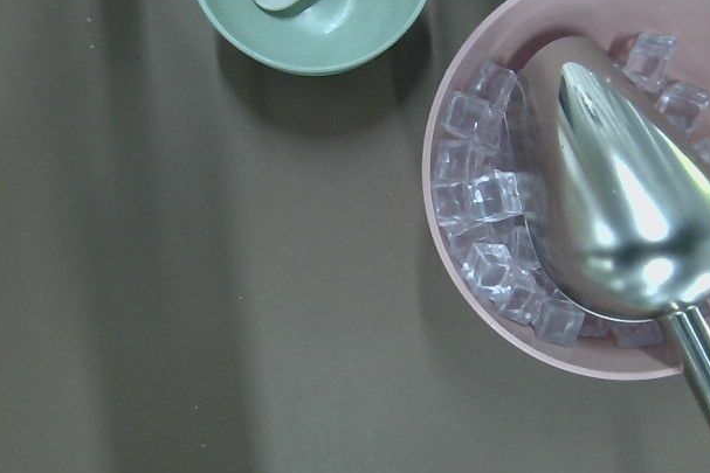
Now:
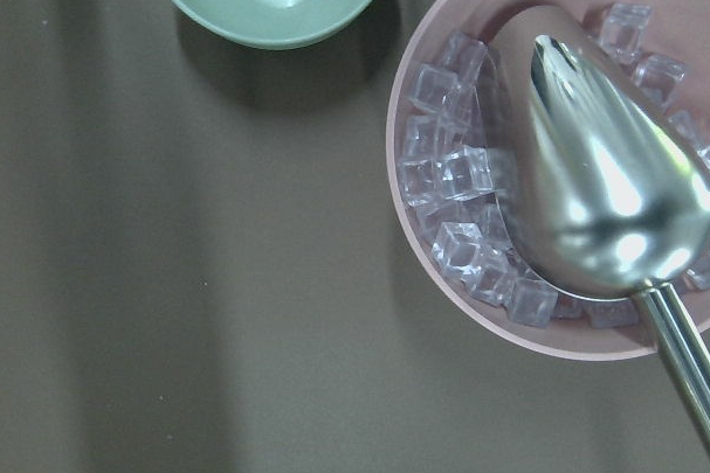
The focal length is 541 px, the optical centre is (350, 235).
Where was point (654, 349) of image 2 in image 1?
[679, 370]
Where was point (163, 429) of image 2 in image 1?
[196, 437]
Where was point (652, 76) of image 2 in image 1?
[676, 103]
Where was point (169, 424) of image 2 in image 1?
[202, 433]
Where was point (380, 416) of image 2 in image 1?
[407, 429]
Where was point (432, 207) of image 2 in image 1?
[462, 228]
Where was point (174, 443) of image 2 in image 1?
[207, 451]
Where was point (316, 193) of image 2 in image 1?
[347, 211]
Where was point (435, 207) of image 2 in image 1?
[465, 228]
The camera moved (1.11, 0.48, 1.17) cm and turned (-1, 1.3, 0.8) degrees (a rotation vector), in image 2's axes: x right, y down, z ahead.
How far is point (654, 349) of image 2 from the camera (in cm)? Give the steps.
Match in image 1: (679, 370)
Lens distortion: small
Without the rotation = (679, 370) rotated by (1, -1.3, -0.8) degrees = (663, 354)
Shift in x = 663 - 654 = 9 px, too small to triangulate
Estimated depth ≈ 24.6 cm
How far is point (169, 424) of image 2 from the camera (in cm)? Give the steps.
Match in image 1: (202, 433)
Lens distortion: small
Without the rotation = (202, 433) rotated by (1, -1.3, -0.8) degrees = (192, 426)
Shift in x = 192 - 169 = 23 px
Pixels from centre = 192 - 350 = -158 px
Depth = (focal length * move right - pixels from centre * move ahead) / shift = (541 * 1.11 - (-158) * 1.17) / 23 = (600.51 - (-184.86)) / 23 = 785.37 / 23 = 34.1 cm
